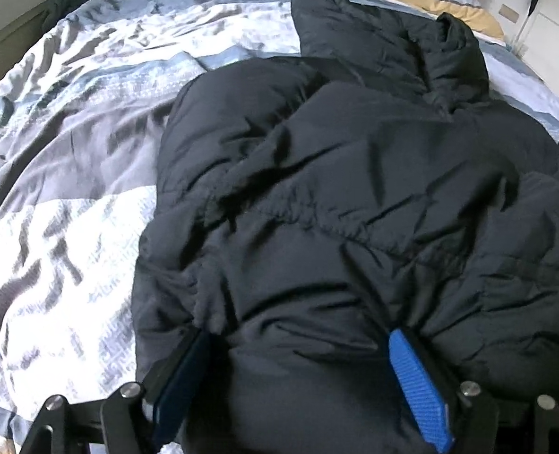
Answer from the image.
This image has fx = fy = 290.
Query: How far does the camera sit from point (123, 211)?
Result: 19.2 cm
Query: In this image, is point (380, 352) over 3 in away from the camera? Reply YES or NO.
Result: YES
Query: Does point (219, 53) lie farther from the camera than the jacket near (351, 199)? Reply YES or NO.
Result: YES
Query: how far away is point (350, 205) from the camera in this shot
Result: 10.8 cm
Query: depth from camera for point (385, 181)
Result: 10.8 cm
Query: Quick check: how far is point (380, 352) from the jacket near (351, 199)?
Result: 6.0 cm
